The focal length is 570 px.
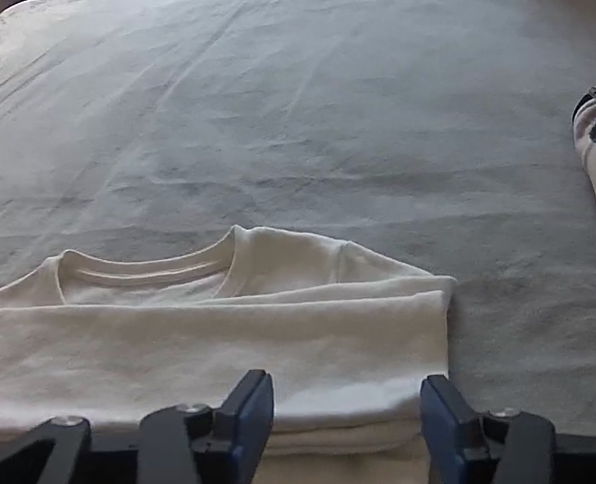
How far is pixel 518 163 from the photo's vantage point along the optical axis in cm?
40.2

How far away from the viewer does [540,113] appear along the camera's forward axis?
45.2 cm

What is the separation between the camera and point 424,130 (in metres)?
0.47

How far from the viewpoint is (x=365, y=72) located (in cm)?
58.5

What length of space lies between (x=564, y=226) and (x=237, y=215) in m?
0.24

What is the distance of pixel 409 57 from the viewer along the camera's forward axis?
599 mm

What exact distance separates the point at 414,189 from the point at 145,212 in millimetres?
219

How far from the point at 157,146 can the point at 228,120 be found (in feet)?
0.25

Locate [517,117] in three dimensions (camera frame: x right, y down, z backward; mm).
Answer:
(185, -107, -453)

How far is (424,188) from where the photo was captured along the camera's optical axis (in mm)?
405

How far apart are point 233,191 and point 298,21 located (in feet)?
1.44

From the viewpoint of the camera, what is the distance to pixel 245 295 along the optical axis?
0.35 meters

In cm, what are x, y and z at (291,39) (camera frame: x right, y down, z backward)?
(-1.1, -26.9, -72.8)

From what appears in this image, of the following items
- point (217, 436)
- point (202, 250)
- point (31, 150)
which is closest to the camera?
point (217, 436)

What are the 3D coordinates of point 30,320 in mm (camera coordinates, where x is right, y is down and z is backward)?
(-184, 53, -359)

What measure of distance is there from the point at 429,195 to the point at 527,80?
0.20 metres

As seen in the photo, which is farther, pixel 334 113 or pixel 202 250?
pixel 334 113

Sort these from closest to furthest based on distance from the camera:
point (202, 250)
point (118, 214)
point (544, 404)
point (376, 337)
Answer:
1. point (544, 404)
2. point (376, 337)
3. point (202, 250)
4. point (118, 214)

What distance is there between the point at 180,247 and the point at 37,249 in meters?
0.15

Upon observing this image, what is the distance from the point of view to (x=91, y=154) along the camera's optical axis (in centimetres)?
58.0

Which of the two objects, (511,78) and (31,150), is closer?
(511,78)

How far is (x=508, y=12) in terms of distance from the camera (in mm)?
660

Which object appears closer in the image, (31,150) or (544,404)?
(544,404)
